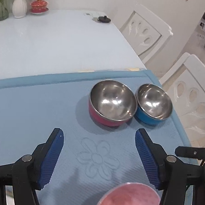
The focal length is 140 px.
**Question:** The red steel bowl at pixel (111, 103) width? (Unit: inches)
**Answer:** 4.5 inches

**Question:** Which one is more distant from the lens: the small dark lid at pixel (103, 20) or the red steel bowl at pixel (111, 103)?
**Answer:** the small dark lid

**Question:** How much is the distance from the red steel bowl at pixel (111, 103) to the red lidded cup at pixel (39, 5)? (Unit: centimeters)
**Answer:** 69.0 centimeters

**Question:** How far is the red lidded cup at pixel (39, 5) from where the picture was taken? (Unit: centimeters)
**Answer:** 62.2 centimeters

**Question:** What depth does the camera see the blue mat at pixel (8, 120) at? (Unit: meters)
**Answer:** 0.290 meters

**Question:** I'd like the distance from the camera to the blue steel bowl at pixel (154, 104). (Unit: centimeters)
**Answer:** 38.8 centimeters

